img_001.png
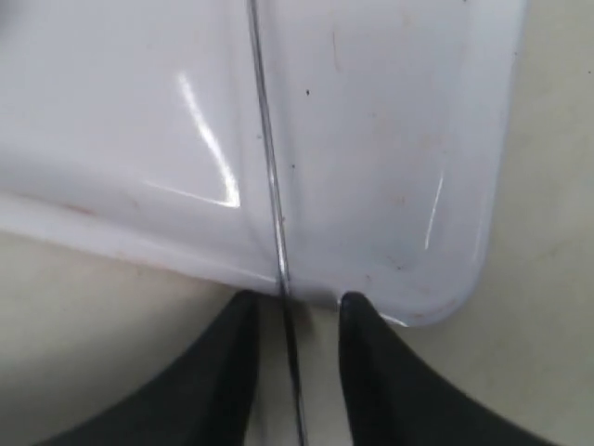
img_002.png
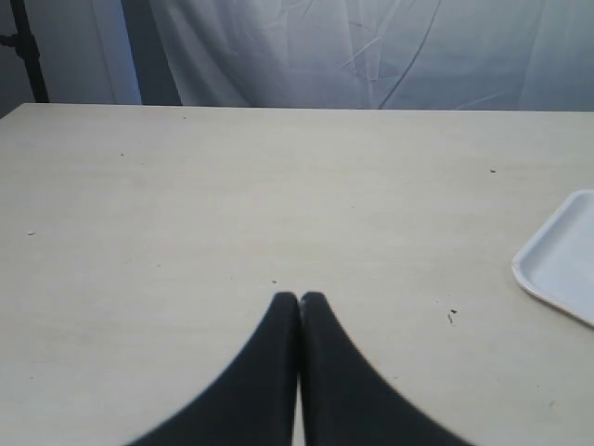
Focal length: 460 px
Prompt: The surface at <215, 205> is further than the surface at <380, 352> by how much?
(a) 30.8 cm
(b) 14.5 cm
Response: (b) 14.5 cm

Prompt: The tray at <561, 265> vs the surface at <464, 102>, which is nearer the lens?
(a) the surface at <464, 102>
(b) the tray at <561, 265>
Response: (b) the tray at <561, 265>

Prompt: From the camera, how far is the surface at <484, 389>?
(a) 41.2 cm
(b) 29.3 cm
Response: (b) 29.3 cm

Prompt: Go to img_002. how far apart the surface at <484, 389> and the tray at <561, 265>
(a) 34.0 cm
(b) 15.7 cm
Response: (b) 15.7 cm

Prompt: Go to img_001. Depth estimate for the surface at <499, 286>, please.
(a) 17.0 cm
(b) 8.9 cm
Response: (a) 17.0 cm

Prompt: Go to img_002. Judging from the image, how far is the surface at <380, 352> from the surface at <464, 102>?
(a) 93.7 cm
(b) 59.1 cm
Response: (b) 59.1 cm

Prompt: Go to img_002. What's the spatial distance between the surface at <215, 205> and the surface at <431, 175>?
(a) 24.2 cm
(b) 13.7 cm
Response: (a) 24.2 cm

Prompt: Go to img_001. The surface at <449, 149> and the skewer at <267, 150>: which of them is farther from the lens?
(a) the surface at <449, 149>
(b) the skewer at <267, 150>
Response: (a) the surface at <449, 149>

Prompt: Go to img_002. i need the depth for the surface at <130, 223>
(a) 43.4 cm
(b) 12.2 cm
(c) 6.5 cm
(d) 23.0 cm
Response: (a) 43.4 cm

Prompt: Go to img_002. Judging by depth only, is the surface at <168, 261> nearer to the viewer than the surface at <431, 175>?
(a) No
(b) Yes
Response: (b) Yes

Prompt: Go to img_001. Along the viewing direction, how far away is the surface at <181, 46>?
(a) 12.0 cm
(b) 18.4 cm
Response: (a) 12.0 cm

